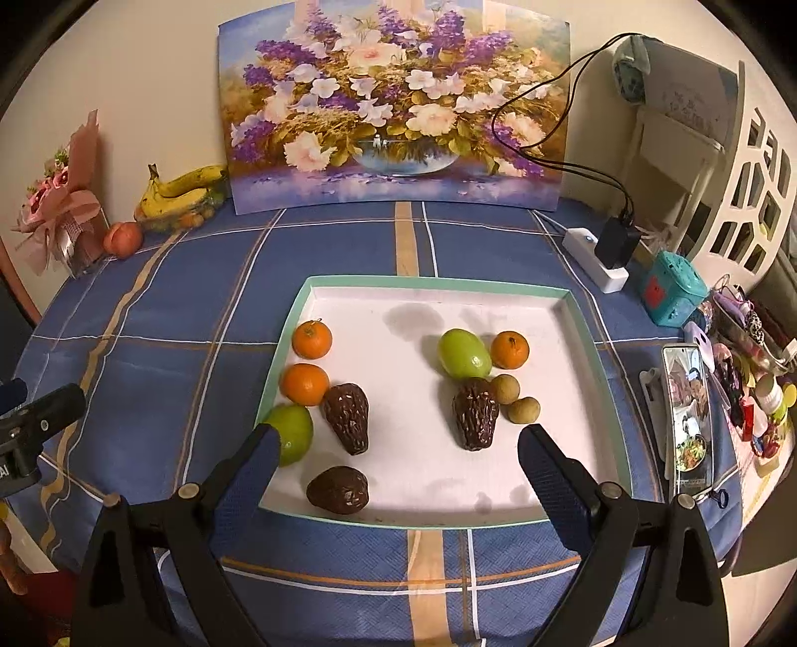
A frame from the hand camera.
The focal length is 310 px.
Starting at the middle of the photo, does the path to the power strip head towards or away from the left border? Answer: away from
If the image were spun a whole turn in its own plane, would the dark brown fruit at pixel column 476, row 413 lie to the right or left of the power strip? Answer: left
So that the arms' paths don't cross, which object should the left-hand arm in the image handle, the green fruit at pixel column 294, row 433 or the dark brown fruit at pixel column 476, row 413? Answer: the green fruit
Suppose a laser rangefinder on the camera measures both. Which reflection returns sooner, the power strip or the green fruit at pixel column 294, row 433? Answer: the green fruit
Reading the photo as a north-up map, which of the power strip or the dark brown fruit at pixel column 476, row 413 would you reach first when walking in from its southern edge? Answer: the dark brown fruit
